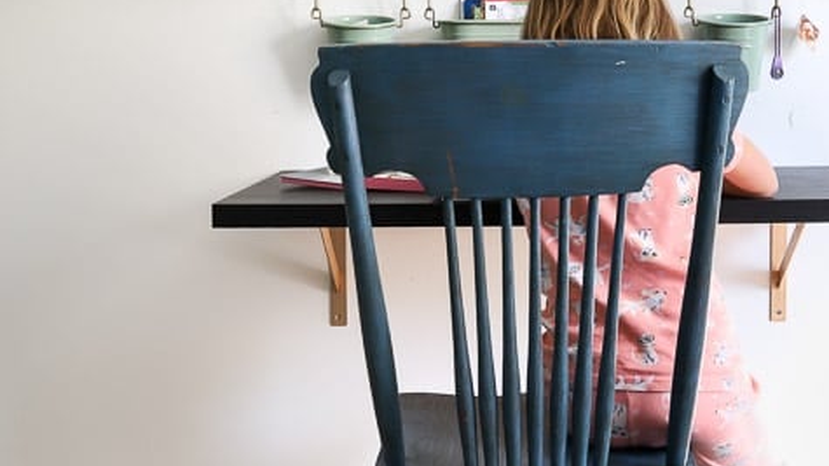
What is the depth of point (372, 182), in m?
2.238
